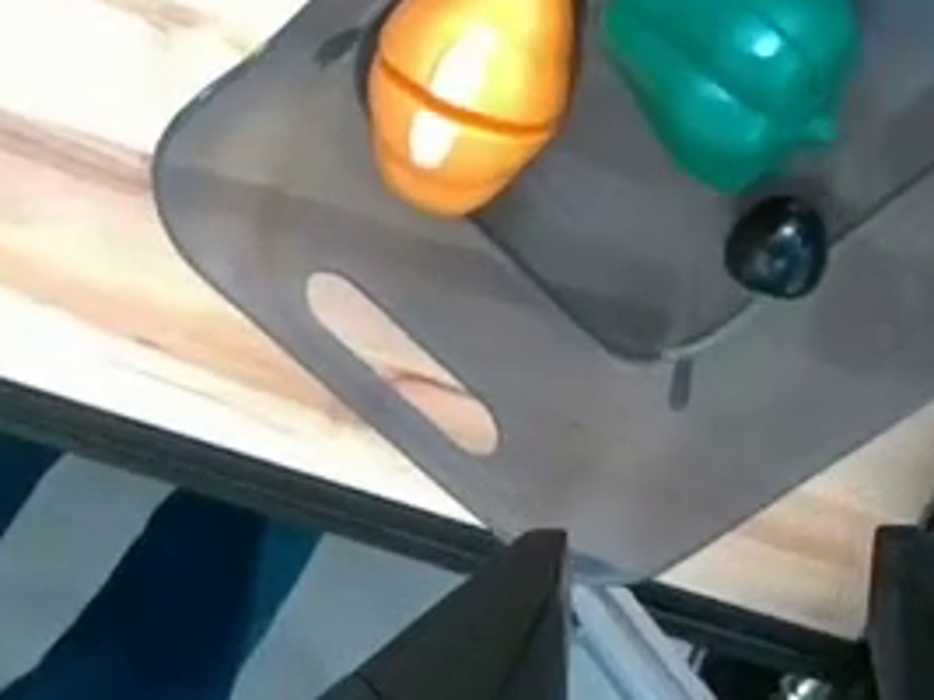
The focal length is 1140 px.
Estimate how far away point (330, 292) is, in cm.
32.8
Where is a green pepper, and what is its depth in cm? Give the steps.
Location: (725, 26)
Endpoints: (601, 18), (838, 103)
Apparent span = √((838 - 601)² + (103 - 18)²) = 252 px
Real span ≈ 5.4 cm
Distance = focal length · real span / apparent span = 1140 · 5.4 / 252 = 24.4 cm
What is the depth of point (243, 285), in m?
0.33
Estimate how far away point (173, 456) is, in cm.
36.9
